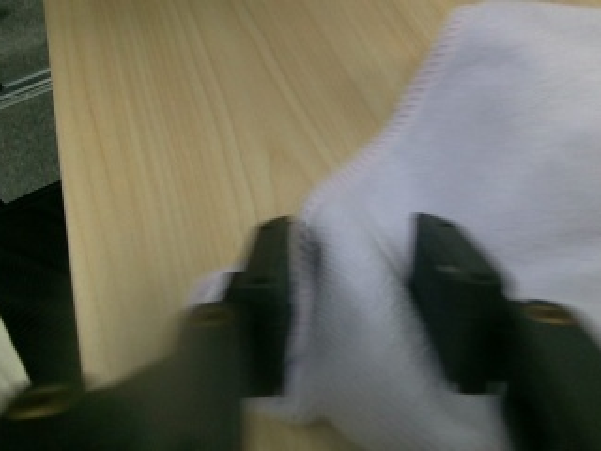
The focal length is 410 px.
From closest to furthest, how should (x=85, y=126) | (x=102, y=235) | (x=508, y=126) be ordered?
(x=508, y=126) < (x=102, y=235) < (x=85, y=126)

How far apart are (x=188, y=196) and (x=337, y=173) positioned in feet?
0.161

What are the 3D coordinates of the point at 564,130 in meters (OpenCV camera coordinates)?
(0.069, -0.025, 0.104)

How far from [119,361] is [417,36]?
5.98 inches

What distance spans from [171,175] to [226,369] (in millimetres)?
97

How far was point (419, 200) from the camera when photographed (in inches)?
4.05

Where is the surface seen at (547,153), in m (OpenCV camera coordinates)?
(0.063, -0.018, 0.101)

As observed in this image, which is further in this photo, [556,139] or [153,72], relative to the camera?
[153,72]

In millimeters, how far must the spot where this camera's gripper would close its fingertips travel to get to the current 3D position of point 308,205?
20

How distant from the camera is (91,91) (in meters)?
0.164

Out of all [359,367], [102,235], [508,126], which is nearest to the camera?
[359,367]

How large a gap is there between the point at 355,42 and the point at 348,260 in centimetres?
10.5

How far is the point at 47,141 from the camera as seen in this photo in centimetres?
102.7

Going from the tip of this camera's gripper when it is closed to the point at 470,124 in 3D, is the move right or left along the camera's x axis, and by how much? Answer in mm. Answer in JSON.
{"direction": "right", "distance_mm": 35}

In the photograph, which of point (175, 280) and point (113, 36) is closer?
point (175, 280)

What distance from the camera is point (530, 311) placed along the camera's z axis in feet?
0.215

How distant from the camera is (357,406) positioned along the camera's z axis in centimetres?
8.2

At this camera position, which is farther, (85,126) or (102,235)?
(85,126)

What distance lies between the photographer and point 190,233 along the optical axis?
0.129m

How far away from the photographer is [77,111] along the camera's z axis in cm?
15.9

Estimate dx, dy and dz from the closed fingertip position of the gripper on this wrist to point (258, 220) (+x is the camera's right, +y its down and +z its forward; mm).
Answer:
(-26, -8, 16)

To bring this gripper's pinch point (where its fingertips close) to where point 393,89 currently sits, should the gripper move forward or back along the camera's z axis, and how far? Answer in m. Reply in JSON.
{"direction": "forward", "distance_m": 0.034}

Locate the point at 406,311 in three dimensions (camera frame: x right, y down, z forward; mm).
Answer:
(22, 18, 85)

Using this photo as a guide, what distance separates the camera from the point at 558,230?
94 mm

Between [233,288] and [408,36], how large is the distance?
131 mm

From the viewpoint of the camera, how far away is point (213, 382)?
0.180ft
